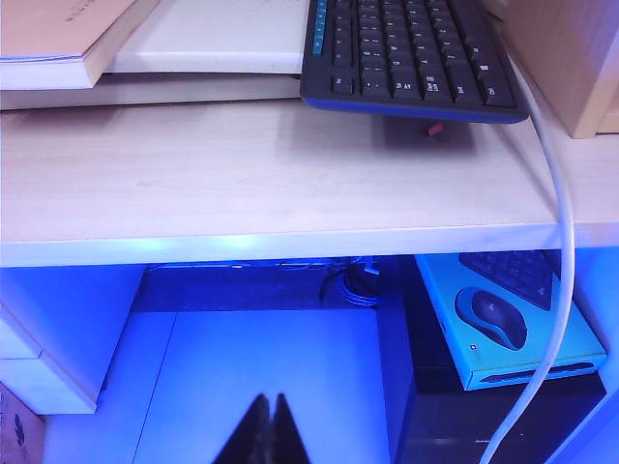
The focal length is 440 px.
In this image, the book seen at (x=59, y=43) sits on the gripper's left.
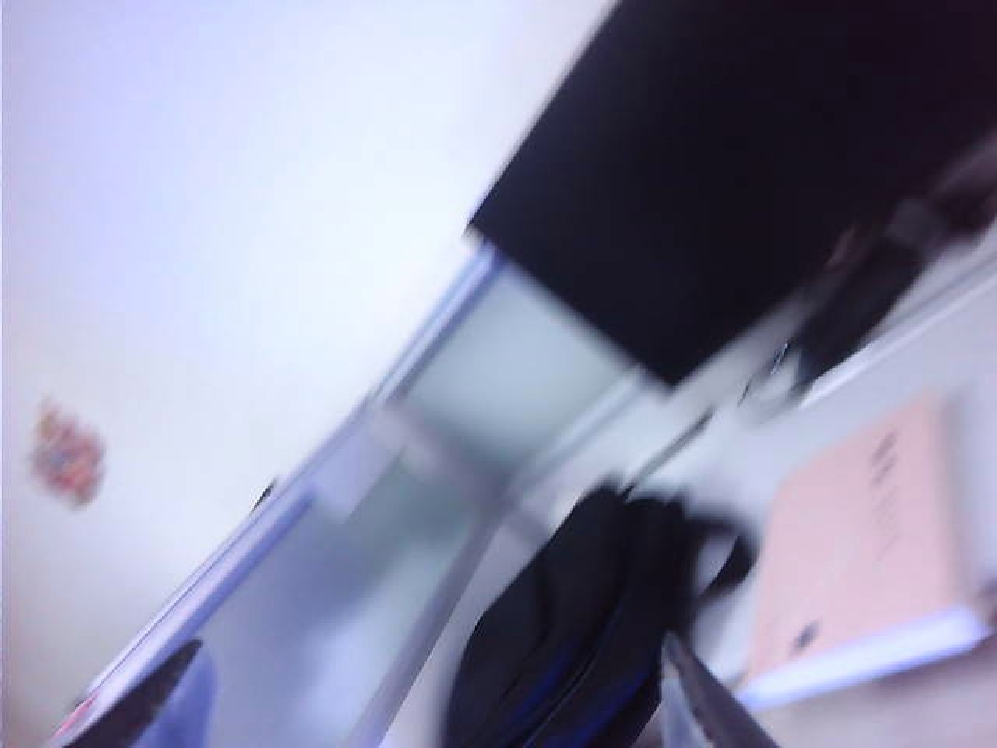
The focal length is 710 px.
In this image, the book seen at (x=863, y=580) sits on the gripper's right.
